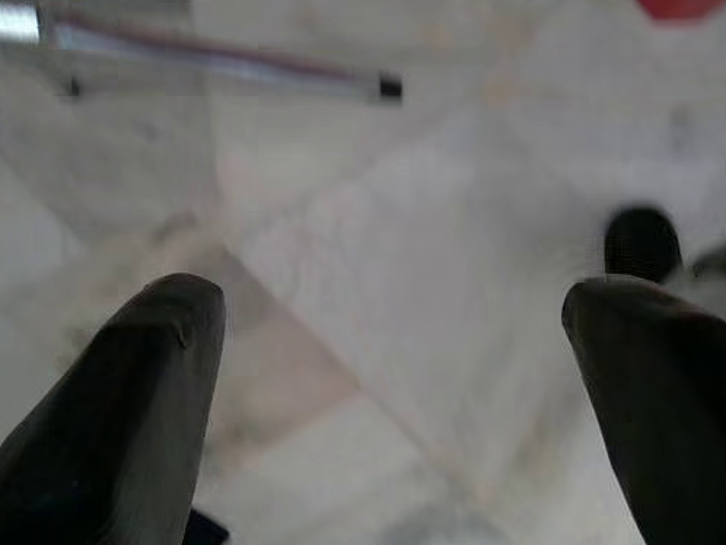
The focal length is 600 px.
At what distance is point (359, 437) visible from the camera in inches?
27.80

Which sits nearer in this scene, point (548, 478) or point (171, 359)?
point (171, 359)

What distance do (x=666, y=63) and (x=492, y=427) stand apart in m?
0.419

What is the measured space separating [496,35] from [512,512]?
521 mm

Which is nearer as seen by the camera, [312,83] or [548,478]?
[312,83]

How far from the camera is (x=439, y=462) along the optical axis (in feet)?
2.263

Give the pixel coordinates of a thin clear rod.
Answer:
(207, 56)

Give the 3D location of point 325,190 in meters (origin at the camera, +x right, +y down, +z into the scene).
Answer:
(-0.042, -0.092, 0.668)

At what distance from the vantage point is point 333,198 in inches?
26.30

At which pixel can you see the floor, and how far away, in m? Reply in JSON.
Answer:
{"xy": [366, 188], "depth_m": 0.658}

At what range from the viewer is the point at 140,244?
73.5cm

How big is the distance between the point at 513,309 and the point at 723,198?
23.2 cm

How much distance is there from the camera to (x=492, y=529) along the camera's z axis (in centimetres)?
68.9

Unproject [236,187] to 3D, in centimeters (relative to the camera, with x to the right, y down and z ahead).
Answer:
(-14.7, -9.9, 69.0)

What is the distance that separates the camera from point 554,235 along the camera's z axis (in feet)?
2.055

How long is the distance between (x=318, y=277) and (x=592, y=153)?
0.322 metres

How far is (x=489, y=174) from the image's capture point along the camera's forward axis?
2.069 ft

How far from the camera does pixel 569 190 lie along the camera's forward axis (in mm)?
618

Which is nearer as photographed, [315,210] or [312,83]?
[312,83]
